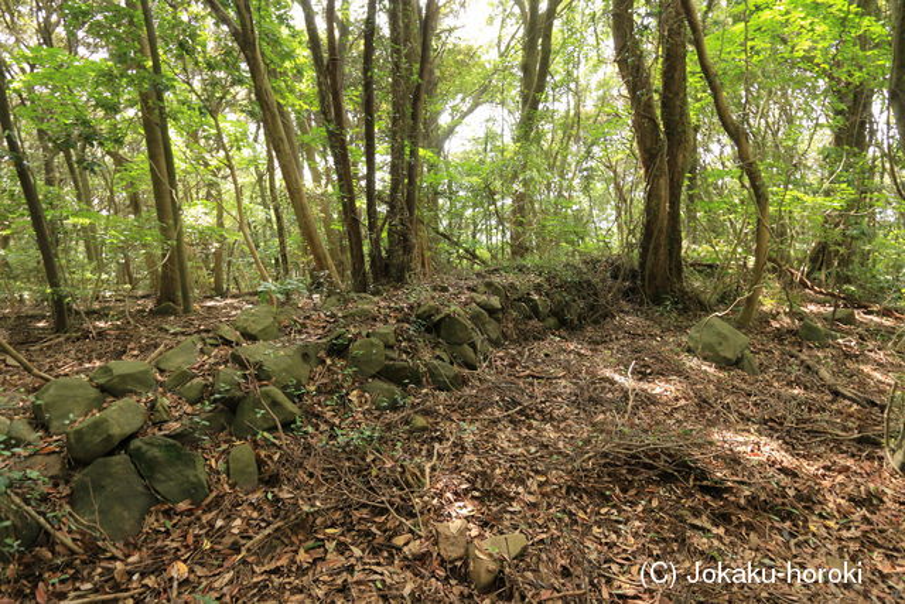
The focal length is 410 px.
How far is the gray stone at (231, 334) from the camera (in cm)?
443.8
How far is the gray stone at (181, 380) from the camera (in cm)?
371.7
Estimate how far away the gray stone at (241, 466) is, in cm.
318.8
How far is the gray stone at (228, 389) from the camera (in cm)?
354.3
